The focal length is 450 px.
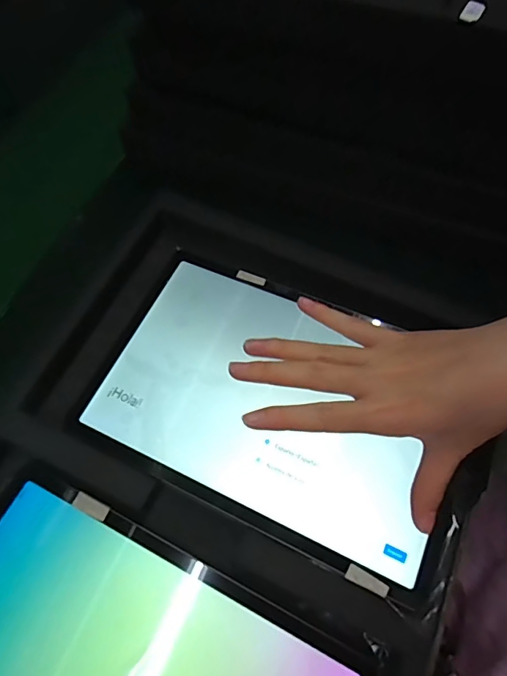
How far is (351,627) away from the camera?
0.26 metres

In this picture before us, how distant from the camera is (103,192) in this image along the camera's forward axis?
0.41m

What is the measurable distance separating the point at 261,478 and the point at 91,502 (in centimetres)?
11.1

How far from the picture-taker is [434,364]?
0.25m

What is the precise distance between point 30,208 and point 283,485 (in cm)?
33.5

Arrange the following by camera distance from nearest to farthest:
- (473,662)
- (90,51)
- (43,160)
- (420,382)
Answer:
1. (420,382)
2. (473,662)
3. (43,160)
4. (90,51)

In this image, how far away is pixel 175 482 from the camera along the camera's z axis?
290 millimetres

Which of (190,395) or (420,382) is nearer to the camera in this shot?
(420,382)

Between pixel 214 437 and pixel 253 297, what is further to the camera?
pixel 253 297

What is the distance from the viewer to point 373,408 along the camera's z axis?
243mm

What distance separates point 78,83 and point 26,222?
181mm

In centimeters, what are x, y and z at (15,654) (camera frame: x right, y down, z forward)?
(-13.8, 18.3, 26.1)

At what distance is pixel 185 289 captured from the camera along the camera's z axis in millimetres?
356

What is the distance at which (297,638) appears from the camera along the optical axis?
0.26 meters

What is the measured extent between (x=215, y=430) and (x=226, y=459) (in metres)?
0.02

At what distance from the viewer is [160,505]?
11.26 inches

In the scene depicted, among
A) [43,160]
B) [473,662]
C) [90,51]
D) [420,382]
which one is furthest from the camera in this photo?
[90,51]

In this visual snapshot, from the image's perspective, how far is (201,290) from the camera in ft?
1.16

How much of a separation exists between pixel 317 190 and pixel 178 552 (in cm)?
29.1

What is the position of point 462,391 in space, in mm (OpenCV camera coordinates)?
(108, 28, 233)

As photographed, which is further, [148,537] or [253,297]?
[253,297]

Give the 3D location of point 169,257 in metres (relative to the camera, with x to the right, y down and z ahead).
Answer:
(-0.070, -0.067, 0.375)

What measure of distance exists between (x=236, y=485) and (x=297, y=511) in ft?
0.14
